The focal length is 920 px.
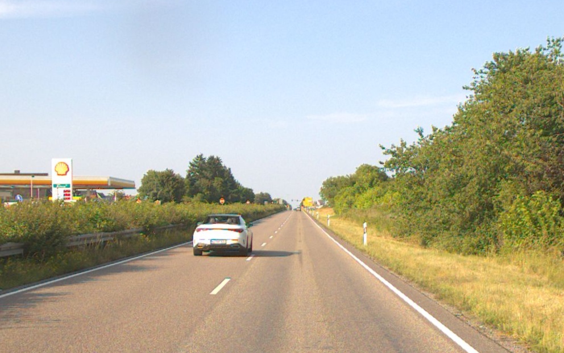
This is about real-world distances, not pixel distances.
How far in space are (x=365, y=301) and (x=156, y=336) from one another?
5.44m

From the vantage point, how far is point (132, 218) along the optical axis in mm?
37642

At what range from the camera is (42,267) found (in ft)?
69.1

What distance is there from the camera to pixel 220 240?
2962 centimetres

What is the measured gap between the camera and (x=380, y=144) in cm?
4899

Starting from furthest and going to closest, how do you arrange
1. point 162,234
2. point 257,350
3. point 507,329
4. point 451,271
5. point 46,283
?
point 162,234
point 451,271
point 46,283
point 507,329
point 257,350

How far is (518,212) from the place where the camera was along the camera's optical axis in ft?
105

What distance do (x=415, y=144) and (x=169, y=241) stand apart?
1605 centimetres

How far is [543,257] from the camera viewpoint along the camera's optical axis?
27892 millimetres

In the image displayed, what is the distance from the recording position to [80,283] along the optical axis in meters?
19.4

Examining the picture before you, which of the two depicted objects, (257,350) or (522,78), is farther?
(522,78)

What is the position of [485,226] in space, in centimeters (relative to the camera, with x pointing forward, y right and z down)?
(4270, 957, 224)

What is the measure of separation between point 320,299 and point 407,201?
33.8 metres

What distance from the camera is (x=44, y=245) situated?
862 inches

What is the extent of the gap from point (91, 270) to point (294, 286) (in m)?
6.83

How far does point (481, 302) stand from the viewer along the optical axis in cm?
1519

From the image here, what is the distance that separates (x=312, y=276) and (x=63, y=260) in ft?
19.9

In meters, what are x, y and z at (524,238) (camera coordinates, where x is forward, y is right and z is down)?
(31.23, 8.34, 2.02)

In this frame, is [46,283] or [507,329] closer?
[507,329]

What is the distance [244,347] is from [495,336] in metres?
3.55

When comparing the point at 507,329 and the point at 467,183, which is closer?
the point at 507,329

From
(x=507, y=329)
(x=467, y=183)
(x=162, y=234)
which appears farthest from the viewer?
(x=467, y=183)

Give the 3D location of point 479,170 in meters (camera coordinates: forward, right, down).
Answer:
(41.13, 8.89, -0.25)
